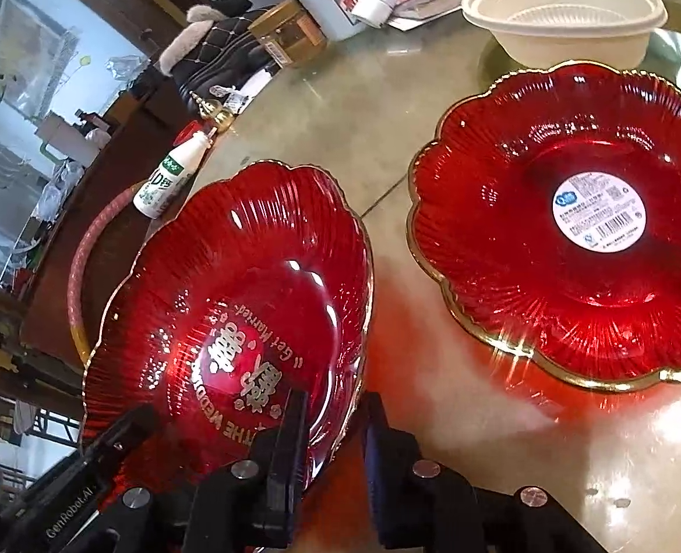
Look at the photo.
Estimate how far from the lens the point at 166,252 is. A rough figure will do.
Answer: 21 centimetres
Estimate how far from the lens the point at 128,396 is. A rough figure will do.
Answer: 19 centimetres
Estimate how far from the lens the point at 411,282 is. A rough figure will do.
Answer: 20 centimetres
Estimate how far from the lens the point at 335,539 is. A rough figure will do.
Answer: 14 centimetres
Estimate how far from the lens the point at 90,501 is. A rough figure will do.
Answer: 10 centimetres
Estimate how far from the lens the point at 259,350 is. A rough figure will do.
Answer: 18 centimetres
